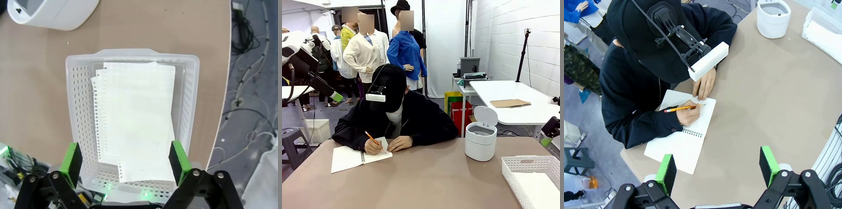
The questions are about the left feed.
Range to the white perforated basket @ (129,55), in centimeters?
~22.3 cm
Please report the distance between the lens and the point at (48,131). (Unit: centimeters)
~39.1 cm
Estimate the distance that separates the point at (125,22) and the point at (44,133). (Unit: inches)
~14.5 in
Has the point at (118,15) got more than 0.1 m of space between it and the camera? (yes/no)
yes
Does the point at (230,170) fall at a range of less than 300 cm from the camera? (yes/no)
yes
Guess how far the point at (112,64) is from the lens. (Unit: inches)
~11.8 in
